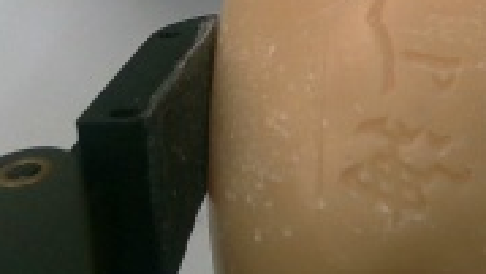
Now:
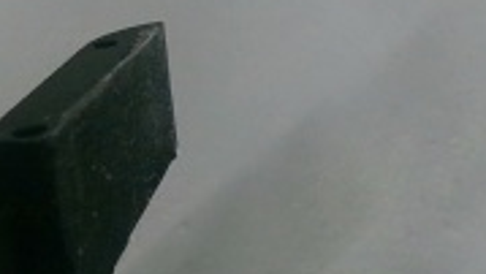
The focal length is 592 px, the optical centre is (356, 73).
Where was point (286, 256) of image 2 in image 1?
out of view
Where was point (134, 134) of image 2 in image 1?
on the gripper
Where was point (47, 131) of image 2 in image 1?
on the gripper
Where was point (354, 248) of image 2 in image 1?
out of view
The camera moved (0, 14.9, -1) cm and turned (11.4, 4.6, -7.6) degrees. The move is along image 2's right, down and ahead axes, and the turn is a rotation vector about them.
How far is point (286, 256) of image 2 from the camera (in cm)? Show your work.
In image 1: out of view, so can't triangulate
Depth by eye ≈ 13.4 cm
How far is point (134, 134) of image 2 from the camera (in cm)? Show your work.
In image 1: it moves with the camera, so can't triangulate
Depth by eye ≈ 9.1 cm
